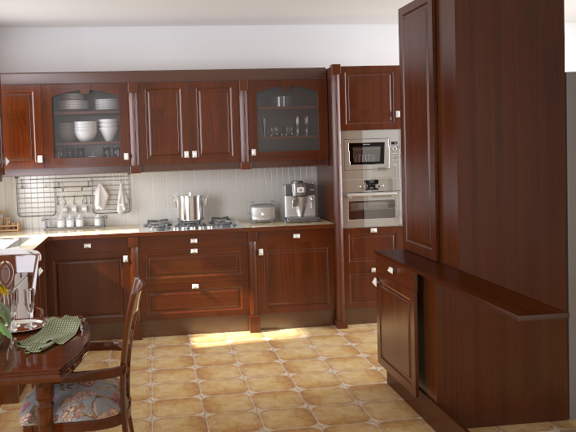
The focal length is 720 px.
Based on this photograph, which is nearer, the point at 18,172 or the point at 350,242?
the point at 18,172

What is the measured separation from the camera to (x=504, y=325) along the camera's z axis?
3675 mm

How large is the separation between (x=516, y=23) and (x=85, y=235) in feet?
10.8

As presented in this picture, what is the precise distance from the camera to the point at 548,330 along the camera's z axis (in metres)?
3.72

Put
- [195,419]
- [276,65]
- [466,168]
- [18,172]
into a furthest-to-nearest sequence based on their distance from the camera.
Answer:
[276,65], [18,172], [195,419], [466,168]

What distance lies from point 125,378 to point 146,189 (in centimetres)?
352

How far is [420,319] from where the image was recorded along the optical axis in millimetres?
3807

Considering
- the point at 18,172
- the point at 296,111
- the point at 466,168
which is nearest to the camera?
the point at 466,168

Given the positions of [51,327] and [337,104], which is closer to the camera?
[51,327]

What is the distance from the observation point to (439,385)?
11.9 feet

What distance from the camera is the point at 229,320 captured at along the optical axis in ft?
18.3

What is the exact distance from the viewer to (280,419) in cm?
382

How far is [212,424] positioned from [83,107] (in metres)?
2.71

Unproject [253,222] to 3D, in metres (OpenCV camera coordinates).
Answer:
(-0.28, 0.05, 5.77)

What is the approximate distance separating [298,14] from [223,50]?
0.76 m

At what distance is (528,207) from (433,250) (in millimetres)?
526

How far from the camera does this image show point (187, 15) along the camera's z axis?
5403 mm

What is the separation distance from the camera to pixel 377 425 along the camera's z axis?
12.3 ft

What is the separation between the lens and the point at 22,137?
5253 millimetres

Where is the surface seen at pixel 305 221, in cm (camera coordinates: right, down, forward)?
(14, 4, 573)

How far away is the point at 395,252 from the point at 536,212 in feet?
2.76

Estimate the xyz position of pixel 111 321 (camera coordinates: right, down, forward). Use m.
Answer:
(-1.33, 0.80, 5.39)

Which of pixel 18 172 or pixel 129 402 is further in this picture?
pixel 18 172
